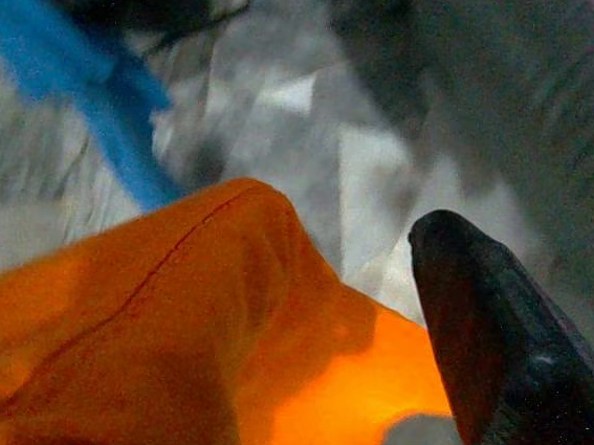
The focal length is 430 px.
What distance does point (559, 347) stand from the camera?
2.34 inches

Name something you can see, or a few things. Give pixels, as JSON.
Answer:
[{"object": "orange fabric", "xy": [172, 337]}]

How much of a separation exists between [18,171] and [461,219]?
122.3 centimetres

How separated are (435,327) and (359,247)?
27.04 inches

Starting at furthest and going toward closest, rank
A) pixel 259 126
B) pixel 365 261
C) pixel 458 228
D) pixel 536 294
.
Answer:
pixel 259 126
pixel 365 261
pixel 458 228
pixel 536 294

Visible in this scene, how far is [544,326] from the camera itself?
0.06 m

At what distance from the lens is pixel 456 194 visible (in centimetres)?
76.6

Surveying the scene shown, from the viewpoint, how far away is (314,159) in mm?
858

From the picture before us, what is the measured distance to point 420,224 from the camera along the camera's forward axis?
0.10 meters

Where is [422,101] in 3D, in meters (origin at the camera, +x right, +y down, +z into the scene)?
(0.256, -0.247, 0.858)

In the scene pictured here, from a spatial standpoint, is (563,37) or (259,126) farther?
(259,126)

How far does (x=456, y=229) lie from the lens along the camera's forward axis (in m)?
0.09

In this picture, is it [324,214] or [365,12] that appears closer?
[324,214]

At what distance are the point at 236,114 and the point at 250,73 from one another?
11.6 centimetres

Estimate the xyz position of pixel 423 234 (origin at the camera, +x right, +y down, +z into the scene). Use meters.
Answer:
(0.029, 0.003, 0.098)

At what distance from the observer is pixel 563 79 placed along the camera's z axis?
387mm

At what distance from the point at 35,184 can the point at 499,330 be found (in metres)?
1.17

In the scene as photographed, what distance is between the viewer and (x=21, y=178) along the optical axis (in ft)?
3.43
